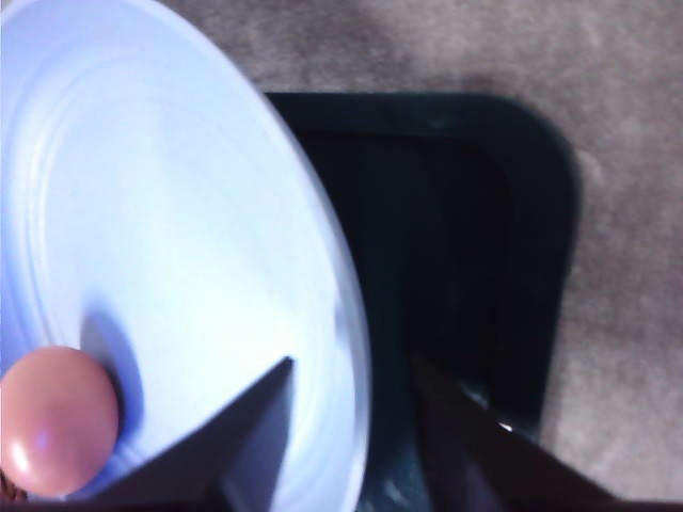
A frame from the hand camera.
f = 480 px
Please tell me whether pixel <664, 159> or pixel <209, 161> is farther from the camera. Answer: That would be pixel <209, 161>.
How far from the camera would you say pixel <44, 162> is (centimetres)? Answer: Somewhere near 17.9 cm.
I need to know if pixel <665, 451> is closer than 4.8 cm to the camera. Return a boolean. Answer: false
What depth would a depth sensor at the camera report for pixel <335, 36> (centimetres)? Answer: That's 12.2 cm.
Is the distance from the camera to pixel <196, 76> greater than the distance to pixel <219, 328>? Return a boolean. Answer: false
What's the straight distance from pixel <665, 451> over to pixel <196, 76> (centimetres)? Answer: It comes to 14.1 cm.
